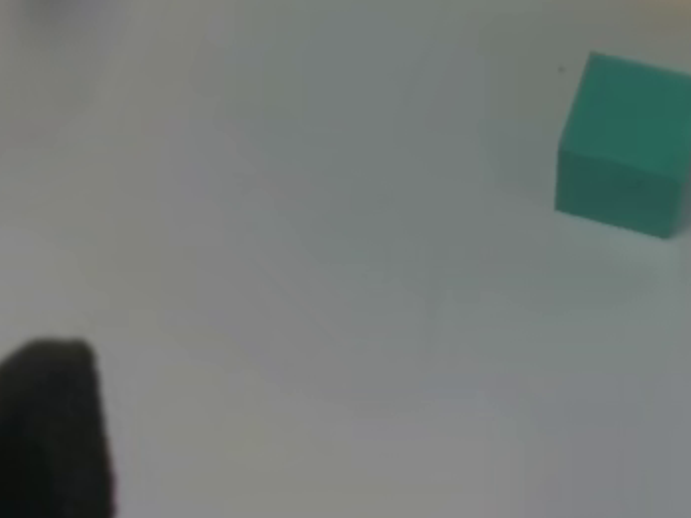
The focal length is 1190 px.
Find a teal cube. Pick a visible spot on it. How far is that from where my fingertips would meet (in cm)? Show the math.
Where the fingertips would meet: at (520, 401), depth: about 12.0 cm
Teal cube: at (626, 151), depth: about 37.6 cm
Forward = object depth - fingertip depth = 37.6 - 12.0 = 25.6 cm
Right of the fingertips: about 4.3 cm
Down from the fingertips: about -1.3 cm
Total distance = sqrt(forward^2 + right^2 + down^2) = sqrt(25.6^2 + 4.3^2 + (-1.3)^2) = 26.0 cm
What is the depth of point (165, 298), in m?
0.391
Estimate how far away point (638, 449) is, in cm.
35.5
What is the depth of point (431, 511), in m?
0.347
